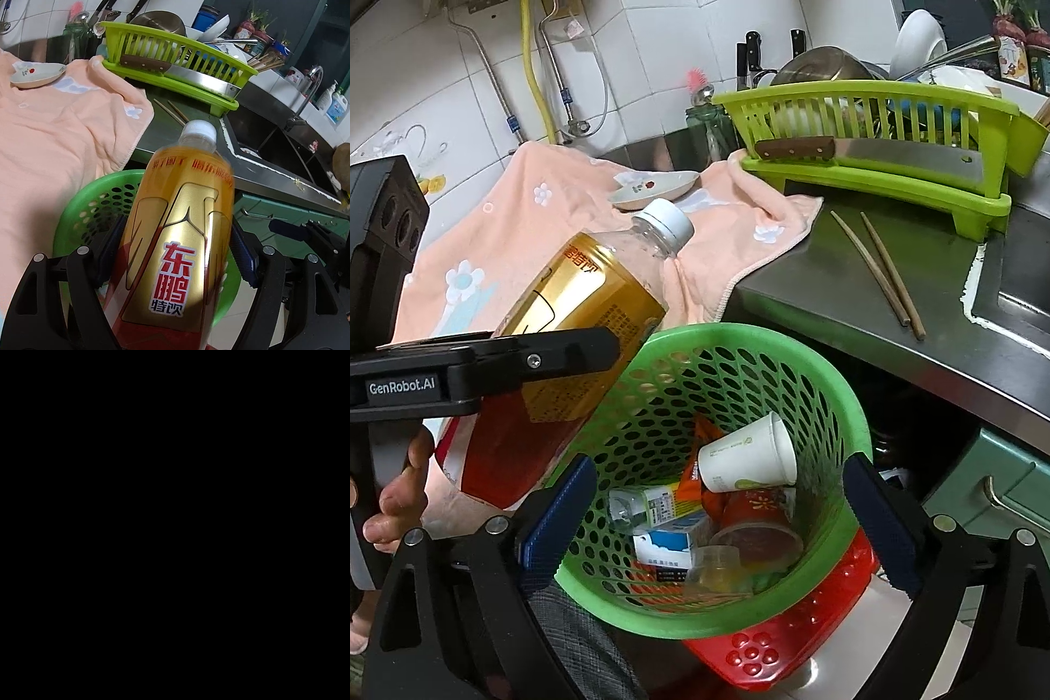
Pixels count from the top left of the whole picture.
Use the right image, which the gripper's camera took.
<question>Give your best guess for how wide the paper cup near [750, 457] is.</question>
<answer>6.2 centimetres</answer>
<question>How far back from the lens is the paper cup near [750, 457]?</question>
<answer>The paper cup near [750, 457] sits about 30.6 centimetres away.</answer>
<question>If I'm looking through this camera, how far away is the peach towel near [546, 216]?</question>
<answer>54.6 centimetres from the camera.</answer>
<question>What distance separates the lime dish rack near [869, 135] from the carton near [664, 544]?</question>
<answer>Straight line: 49.8 centimetres.</answer>
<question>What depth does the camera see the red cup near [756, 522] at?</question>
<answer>Roughly 27.6 centimetres.</answer>
